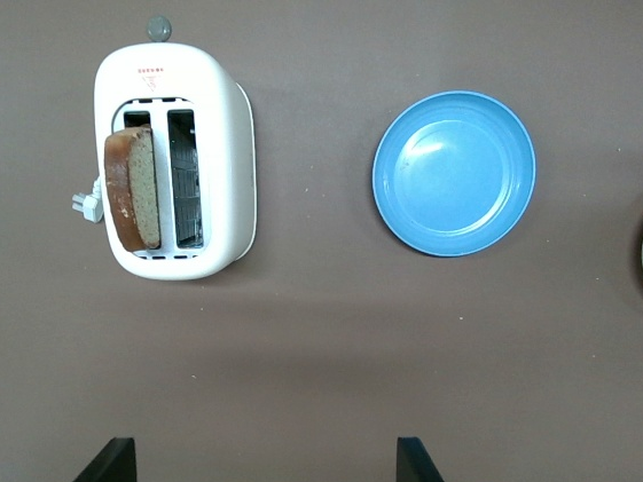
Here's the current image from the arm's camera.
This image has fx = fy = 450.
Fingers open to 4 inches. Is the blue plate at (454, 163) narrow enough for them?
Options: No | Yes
No
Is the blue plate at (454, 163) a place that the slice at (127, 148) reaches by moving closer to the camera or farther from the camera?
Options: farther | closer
farther
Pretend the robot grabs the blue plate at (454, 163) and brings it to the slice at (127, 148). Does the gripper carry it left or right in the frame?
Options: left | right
left
